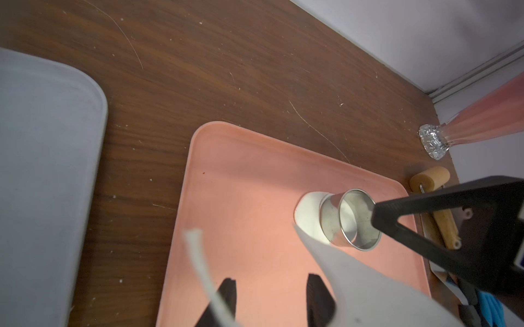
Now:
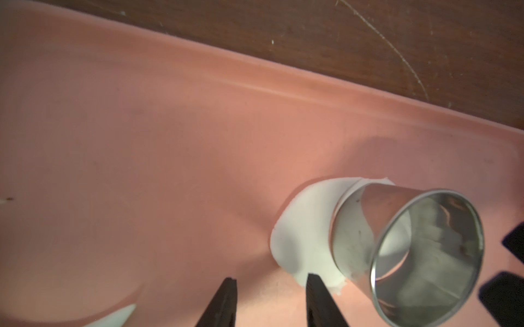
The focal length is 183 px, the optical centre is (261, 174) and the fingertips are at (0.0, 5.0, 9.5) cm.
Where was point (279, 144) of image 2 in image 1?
[293, 175]
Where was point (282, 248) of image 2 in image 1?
[298, 220]
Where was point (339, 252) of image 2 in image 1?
[325, 225]
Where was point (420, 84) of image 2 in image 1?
[346, 158]
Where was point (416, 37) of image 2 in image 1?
[340, 140]
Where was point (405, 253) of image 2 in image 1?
[356, 232]
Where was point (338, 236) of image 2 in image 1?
[323, 217]
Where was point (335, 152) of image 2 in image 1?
[315, 181]
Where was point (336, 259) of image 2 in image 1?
[323, 229]
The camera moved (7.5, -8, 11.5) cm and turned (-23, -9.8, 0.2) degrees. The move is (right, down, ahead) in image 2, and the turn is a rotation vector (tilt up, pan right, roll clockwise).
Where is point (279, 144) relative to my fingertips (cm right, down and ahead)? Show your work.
Match in image 1: (293, 175)
Lens distortion: small
Corrected for the turn = (293, 175) rotated by (23, 9.8, -0.2) degrees = (331, 95)
Shift in x = 331 - 279 = 52 px
Pixels from centre = 331 - 261 = 70 px
Depth = (focal length * move right - pixels from centre * move ahead) / shift = (183 * 7.5 - 70 * 11.5) / 52 = (1372.5 - 805) / 52 = 567.5 / 52 = 10.9 cm
Right of the camera = (x - centre x) * depth / focal length = (279 - 261) * 10.9 / 183 = 1.1 cm
Down from the camera = (y - centre y) * depth / focal length = (144 - 174) * 10.9 / 183 = -1.8 cm
Offset = (right, down, depth) - fingertips = (1.1, -1.8, 10.9) - (0.0, 5.0, 9.5) = (1.1, -6.8, 1.4) cm
Is that point where the fingertips would close? no
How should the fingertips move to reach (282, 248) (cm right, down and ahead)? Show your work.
Match in image 1: (298, 220)
Lens distortion: small
Corrected for the turn = (298, 220) rotated by (23, 9.8, -0.2) degrees = (331, 145)
Shift in y = 145 - 248 = -103 px
Pixels from centre = 145 - 174 = -29 px
Depth = (focal length * move down - pixels from centre * move ahead) / shift = (183 * (-8) - (-29) * 11.5) / (-103) = (-1464 - (-333.5)) / (-103) = -1130.5 / (-103) = 11.0 cm
Right of the camera ≈ 1.2 cm
Down from the camera ≈ 4.1 cm
Offset = (right, down, depth) - fingertips = (1.2, 4.1, 11.0) - (0.0, 5.0, 9.5) = (1.2, -0.9, 1.5) cm
Is that point where the fingertips would close? no
